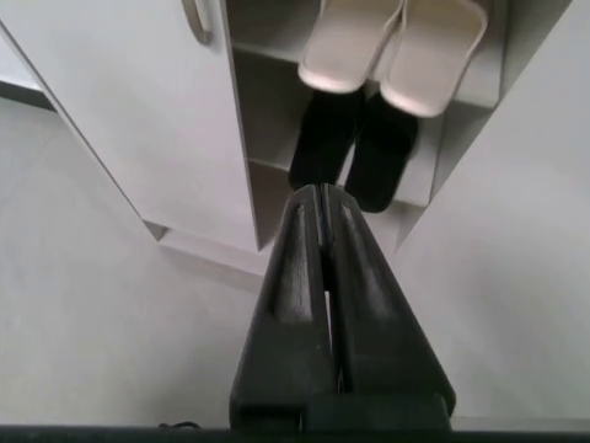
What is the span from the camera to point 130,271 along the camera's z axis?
41.97 inches

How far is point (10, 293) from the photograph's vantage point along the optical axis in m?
1.043

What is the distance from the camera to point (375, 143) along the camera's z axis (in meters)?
0.693

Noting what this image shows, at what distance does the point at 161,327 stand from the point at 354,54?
79.9 centimetres

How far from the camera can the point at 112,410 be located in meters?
0.918

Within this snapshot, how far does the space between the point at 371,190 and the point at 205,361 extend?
23.06 inches

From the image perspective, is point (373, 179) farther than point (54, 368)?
No

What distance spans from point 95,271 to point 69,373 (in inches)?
10.22

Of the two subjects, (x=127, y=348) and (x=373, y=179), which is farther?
(x=127, y=348)

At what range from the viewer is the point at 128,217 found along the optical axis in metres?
1.132

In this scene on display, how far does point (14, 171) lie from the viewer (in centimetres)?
121.6

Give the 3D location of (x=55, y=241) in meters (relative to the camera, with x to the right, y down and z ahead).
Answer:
(-0.674, 0.057, 1.115)

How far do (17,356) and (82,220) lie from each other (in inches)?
14.98

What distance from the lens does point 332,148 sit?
69.5 cm

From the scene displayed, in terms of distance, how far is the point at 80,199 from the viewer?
116.6 cm

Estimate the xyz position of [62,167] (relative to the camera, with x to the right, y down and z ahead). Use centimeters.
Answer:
(-70.8, -16.3, 120.1)

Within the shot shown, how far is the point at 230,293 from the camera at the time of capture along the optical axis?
3.342 feet

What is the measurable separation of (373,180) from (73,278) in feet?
2.779

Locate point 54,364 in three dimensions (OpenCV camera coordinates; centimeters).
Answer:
(-58.7, 35.0, 96.4)

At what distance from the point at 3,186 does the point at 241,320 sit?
860mm
